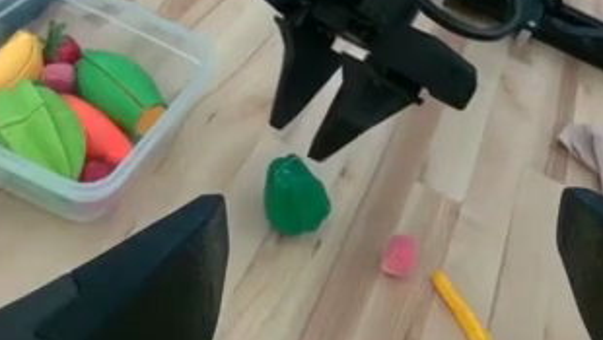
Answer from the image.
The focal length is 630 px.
### Does the surface at <343, 158> lie farther from the camera than the surface at <203, 234>?
(1) No (2) Yes
(2)

### Does the surface at <0, 255> lie farther from the camera than the surface at <220, 160>?
(1) Yes (2) No
(2)

### Does the surface at <76, 57> lie farther from the camera than the surface at <409, 113>?
(1) Yes (2) No
(2)

